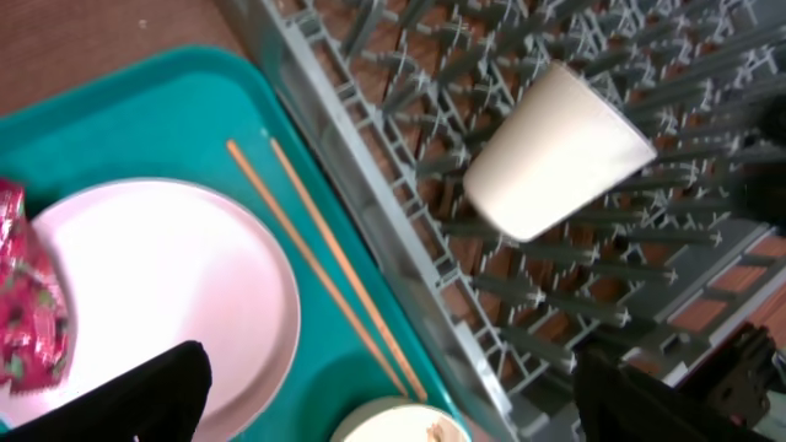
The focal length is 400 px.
- left or right the red shiny wrapper at 27,301: left
- fingertips to the white plate at 161,295 (millimetres): 239
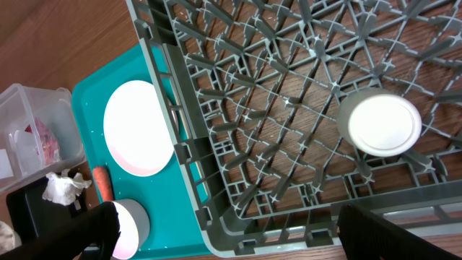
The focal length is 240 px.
- left or right the white cup: right
